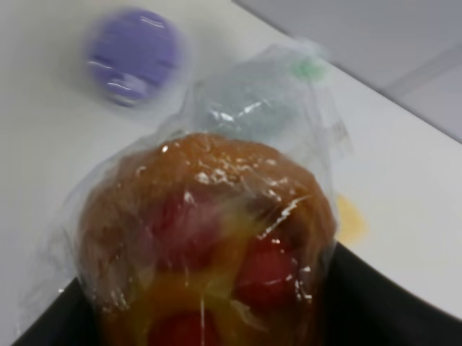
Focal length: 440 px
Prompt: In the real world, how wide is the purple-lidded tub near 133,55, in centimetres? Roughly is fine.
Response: ~9 centimetres

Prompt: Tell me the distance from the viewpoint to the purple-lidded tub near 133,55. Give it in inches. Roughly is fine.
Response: ~16 inches

